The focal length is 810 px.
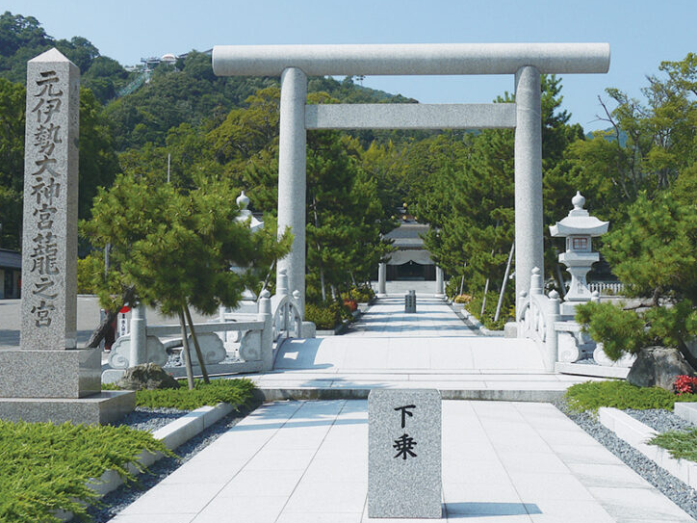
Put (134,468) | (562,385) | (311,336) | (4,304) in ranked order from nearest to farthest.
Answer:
(134,468) → (562,385) → (311,336) → (4,304)

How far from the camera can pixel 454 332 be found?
21.3 metres

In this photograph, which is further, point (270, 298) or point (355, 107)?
point (355, 107)

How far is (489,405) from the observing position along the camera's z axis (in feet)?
37.5

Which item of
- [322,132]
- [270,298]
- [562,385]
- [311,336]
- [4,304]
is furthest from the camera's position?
[4,304]

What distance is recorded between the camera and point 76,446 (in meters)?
6.99

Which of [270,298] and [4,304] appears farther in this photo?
[4,304]

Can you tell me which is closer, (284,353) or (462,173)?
(284,353)

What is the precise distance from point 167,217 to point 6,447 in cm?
429

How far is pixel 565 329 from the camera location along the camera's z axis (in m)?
13.6

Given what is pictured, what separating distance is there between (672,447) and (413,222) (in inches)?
2321

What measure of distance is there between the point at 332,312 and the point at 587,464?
49.1 ft

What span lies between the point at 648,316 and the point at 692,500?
13.2ft

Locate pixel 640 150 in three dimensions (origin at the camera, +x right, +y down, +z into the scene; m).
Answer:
(16.48, -6.24, 45.02)

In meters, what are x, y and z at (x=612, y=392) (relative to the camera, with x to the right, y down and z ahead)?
(3.38, 1.67, 10.24)

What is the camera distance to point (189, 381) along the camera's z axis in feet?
36.1

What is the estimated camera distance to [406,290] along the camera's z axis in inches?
2242

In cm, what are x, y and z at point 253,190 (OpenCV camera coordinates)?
(-269, -203, 2315)

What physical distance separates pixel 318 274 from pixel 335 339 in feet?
26.8

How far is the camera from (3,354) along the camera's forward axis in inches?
348

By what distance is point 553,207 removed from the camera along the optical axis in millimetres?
23979

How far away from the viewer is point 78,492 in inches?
228

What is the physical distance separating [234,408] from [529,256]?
9441 mm
